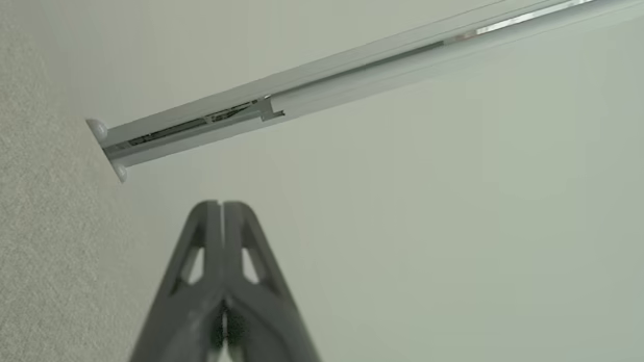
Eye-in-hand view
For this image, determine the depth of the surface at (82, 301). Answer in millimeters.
287 mm
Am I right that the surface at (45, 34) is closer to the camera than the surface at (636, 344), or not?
Yes
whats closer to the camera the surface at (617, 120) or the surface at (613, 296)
The surface at (617, 120)
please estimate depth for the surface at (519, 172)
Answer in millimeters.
870 mm
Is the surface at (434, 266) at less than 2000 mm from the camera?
Yes
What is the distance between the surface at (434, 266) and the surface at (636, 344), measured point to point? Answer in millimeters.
511 mm
